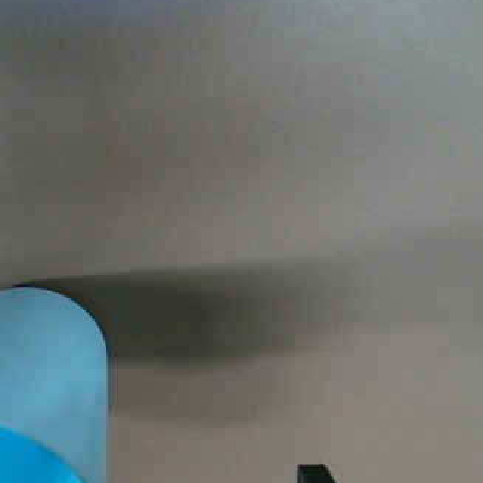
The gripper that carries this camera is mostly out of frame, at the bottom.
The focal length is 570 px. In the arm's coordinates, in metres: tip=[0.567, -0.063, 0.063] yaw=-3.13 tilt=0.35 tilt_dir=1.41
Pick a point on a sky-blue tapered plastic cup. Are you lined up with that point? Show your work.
Sky-blue tapered plastic cup: at (3, 403)
Where the gripper would land: (149, 341)
Offset right in the image ≈ -0.032 m
Offset up in the image ≈ 0.028 m (measured parallel to the ground, though from here the point appears below the landing spot)
Image right, in the arm's axes = (cos(yaw), sin(yaw)) = (cos(-3.13), sin(-3.13)) = (-1.000, -0.012)
Image up, in the arm's axes = (-sin(yaw), cos(yaw)) = (0.012, -1.000)
Move = offset right × image right + offset up × image up = -0.032 × (-1.000, -0.012) + 0.028 × (0.012, -1.000) = (0.032, -0.028) m
Goal = tip + move = (0.567, -0.063) + (0.032, -0.028) = (0.599, -0.091) m
Distance to move = √(0.032² + (-0.028)²) = 0.043 m
Lined up (within 0.02 m)? 0.043 ≥ 0.02, so no
